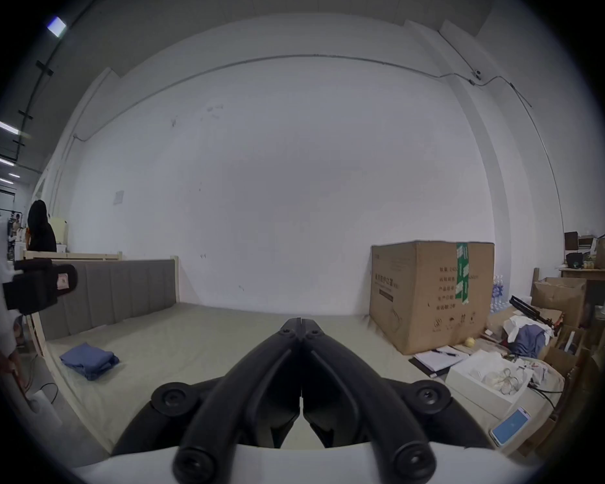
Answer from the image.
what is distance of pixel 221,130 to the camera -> 1.39 m
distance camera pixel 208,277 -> 1.30 m
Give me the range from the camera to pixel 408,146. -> 1.31 m
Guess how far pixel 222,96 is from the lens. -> 1.43 m
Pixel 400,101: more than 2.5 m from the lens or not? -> nope
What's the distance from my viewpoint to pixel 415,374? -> 0.46 m
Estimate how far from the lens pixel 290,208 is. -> 1.32 m
